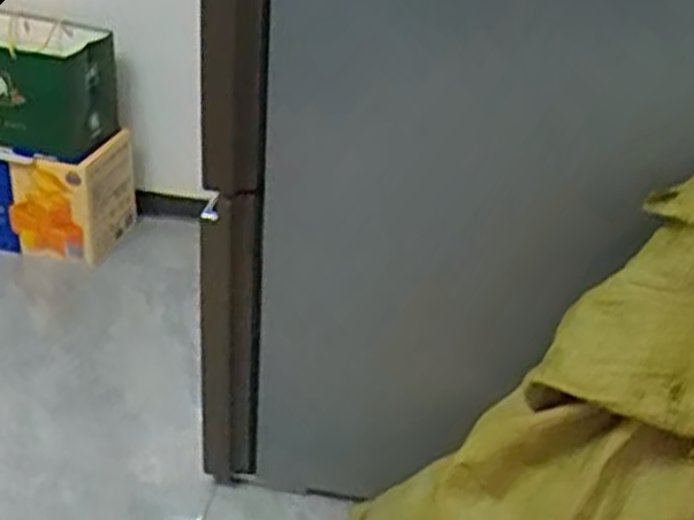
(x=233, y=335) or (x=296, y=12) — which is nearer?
(x=233, y=335)

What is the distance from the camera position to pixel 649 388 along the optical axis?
2.665 ft

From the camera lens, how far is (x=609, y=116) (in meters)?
0.73

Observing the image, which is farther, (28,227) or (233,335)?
(28,227)

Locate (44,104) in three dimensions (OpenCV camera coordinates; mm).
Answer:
(-488, -251, 1442)

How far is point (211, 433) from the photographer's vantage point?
1.13 metres

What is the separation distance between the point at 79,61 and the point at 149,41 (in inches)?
4.99

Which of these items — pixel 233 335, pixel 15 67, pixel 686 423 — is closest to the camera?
pixel 686 423

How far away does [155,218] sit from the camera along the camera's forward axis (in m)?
1.77

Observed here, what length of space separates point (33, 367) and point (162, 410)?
0.770ft

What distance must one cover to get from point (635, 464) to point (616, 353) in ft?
0.35

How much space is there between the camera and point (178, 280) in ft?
5.40

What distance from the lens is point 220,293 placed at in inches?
40.09

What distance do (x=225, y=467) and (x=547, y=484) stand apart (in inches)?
19.27

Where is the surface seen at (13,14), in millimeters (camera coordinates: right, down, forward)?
(-566, -416, 1514)

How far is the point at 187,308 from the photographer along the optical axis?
5.153 ft

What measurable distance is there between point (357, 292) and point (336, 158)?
20.3 cm

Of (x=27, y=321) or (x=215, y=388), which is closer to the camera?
(x=215, y=388)

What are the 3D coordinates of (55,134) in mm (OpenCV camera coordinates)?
(-477, -206, 1465)

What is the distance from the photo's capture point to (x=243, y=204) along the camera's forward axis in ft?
3.16

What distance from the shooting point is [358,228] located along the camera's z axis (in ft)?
4.29

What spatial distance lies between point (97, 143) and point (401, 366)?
669 mm

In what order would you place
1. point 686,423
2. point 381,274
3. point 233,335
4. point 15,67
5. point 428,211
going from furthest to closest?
1. point 15,67
2. point 381,274
3. point 428,211
4. point 233,335
5. point 686,423
